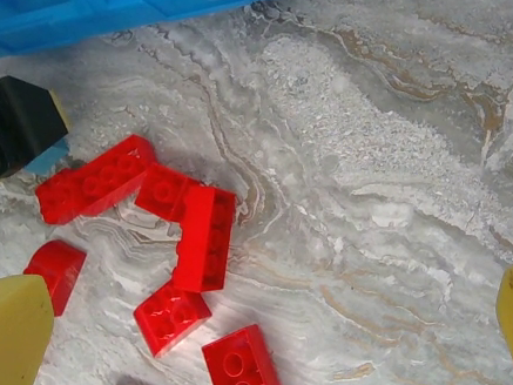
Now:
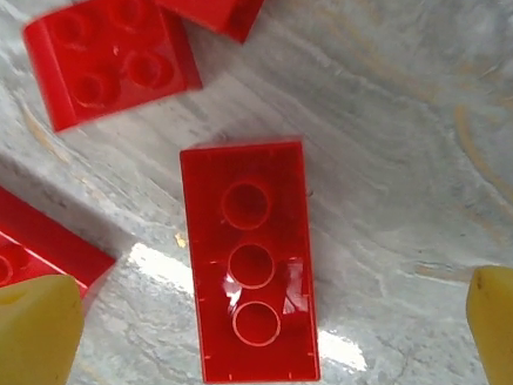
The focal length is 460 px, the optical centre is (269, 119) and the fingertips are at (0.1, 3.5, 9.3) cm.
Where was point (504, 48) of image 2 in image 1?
[330, 252]
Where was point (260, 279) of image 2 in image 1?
out of view
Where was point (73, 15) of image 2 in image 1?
[150, 301]
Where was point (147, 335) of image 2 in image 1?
out of view
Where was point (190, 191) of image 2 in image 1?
[210, 365]
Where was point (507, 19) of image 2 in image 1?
[327, 239]
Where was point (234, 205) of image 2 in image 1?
[229, 366]
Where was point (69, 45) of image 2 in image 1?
[151, 314]
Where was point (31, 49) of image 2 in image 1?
[137, 321]
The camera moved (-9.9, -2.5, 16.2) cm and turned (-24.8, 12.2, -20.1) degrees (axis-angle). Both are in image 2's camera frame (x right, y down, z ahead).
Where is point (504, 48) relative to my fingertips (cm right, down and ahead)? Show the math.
In image 1: (330, 252)
Lens distortion: small
Corrected for the turn = (330, 252) rotated by (24.8, -12.2, 20.1) degrees = (218, 47)
Parallax in x = 218 - 504 = -286 px
Pixels from centre = 218 - 269 = -51 px
Depth = (focal length · move right - pixels from centre · move ahead) / parallax = (460 · (-9.9) - (-51) · 16.2) / (-286) = (-4554 - (-826.2)) / (-286) = -3727.8 / (-286) = 13.0 cm
Right of the camera = (x - centre x) · depth / focal length = (504 - 269) · 13.0 / 460 = 6.6 cm
Down from the camera = (y - centre y) · depth / focal length = (48 - 119) · 13.0 / 460 = -2.0 cm
Offset = (right, down, depth) - fingertips = (6.6, -2.0, 13.0) - (0.1, 3.5, 9.3) = (6.5, -5.5, 3.7) cm
Would the fingertips close on that exact spot? no
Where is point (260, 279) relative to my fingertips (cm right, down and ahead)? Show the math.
In image 1: out of view, so can't triangulate
Depth ≈ 12.1 cm
Right of the camera = (x - centre x) · depth / focal length = (260 - 269) · 12.1 / 460 = -0.2 cm
Down from the camera = (y - centre y) · depth / focal length = (279 - 119) · 12.1 / 460 = 4.2 cm
Offset = (right, down, depth) - fingertips = (-0.2, 4.2, 12.1) - (0.1, 3.5, 9.3) = (-0.3, 0.7, 2.8) cm
Would the fingertips close on that exact spot? no
